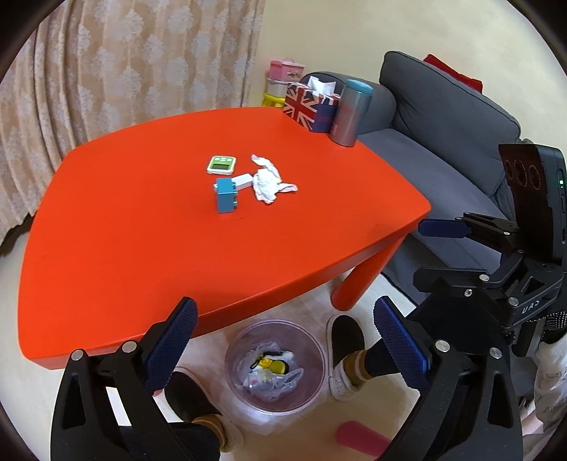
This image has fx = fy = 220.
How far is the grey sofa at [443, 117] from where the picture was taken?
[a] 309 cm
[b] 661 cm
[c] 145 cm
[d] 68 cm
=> d
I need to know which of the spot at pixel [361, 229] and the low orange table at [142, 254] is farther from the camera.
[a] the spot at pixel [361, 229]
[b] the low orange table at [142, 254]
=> a
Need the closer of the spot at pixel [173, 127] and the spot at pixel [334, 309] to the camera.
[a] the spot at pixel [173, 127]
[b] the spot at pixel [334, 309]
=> a
